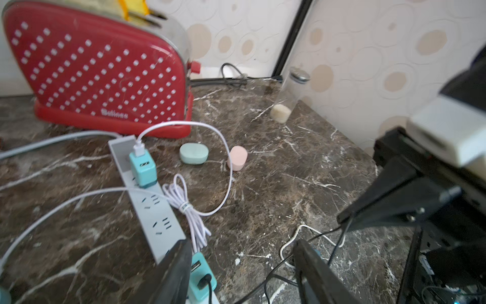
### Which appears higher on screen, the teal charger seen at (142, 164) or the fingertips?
In the photo, the teal charger seen at (142, 164) appears higher than the fingertips.

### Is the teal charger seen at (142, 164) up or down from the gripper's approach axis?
Move the gripper down.

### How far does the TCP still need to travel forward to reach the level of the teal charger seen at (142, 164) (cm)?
15.3 cm or so.

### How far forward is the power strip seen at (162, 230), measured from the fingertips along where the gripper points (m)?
0.107 m more.

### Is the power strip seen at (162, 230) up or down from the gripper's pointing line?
Move the gripper down.

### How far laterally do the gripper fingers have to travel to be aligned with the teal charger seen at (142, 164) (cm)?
About 14.4 cm left, I think.

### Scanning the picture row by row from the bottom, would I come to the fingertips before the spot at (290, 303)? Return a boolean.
False.

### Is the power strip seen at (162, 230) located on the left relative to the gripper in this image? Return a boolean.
True

